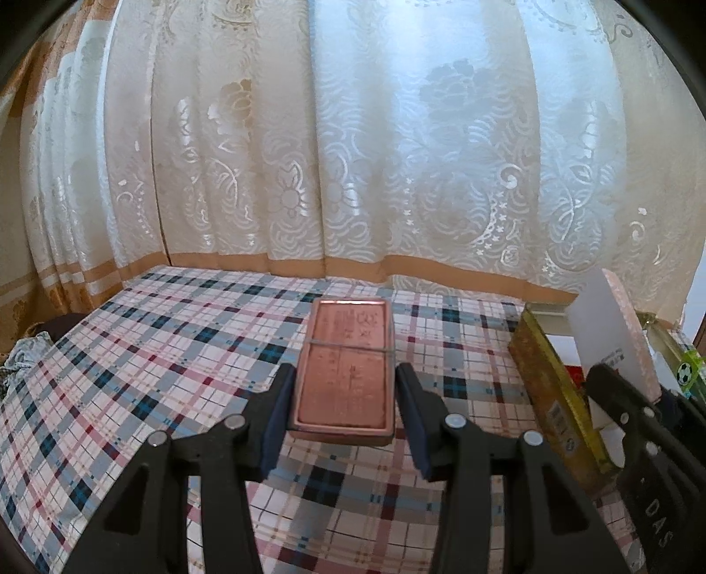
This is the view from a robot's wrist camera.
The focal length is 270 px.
I want the one farther from the camera, the checked tablecloth seen at <154, 344> or the copper-coloured flat box seen at <343, 368>.
=> The checked tablecloth.
I want the one farther from the camera, the spot at pixel <182, 140> or the spot at pixel <148, 402>.
=> The spot at pixel <182, 140>.
I want the one farther from the camera, the spot at pixel <399, 438> or the spot at pixel <512, 243>.
=> The spot at pixel <512, 243>.
I want the one farther from the camera, the spot at pixel <191, 166> or the spot at pixel <206, 367>.
=> The spot at pixel <191, 166>.
Can you measure the copper-coloured flat box seen at <343, 368> to the checked tablecloth seen at <154, 344> (metres)?
=> About 0.251 m.
From the camera's point of view, is the spot at pixel <560, 364> more than 0.08 m away?
=> Yes.
If you measured straight from the spot at pixel <512, 243> to the spot at pixel <182, 140> with a ruler, what would you get (metres)?
=> About 0.487 m.
What's the distance between the spot at pixel <206, 367> and the spot at pixel <560, 364> (metres)?
=> About 0.301 m.
